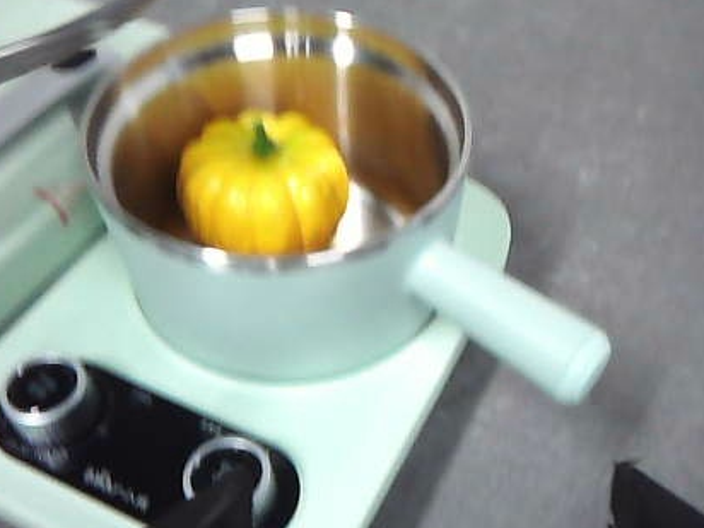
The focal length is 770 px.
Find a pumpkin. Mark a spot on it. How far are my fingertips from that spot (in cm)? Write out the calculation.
Where the fingertips would meet: pixel (435, 491), depth: about 12.3 cm
Pumpkin: pixel (264, 181), depth: about 34.5 cm
Ahead = object depth - fingertip depth = 34.5 - 12.3 = 22.2 cm
Right of the fingertips: about -7.5 cm
Down from the fingertips: about -8.5 cm
Distance = sqrt(ahead^2 + right^2 + down^2) = sqrt(22.2^2 + (-7.5)^2 + (-8.5)^2) = 24.9 cm
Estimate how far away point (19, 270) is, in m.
0.343
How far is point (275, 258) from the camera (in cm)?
27.4
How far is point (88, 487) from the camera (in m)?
0.303
